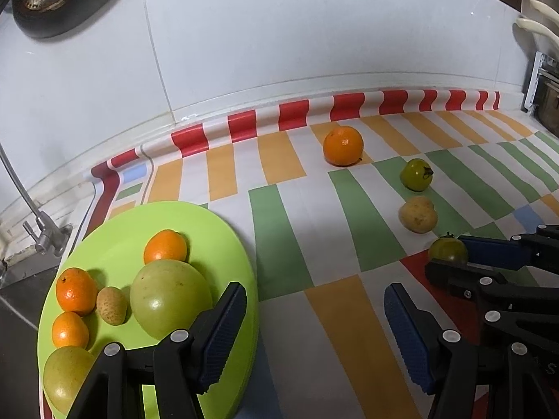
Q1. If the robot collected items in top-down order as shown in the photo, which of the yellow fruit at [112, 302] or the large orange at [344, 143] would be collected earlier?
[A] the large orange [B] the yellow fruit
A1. [A] the large orange

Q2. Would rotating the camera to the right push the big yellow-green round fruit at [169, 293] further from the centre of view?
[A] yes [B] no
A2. [A] yes

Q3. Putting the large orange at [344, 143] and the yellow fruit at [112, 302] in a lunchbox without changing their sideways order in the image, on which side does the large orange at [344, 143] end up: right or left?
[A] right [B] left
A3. [A] right

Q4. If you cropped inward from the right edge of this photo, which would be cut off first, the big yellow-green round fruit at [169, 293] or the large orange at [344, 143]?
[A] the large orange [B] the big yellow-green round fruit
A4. [A] the large orange

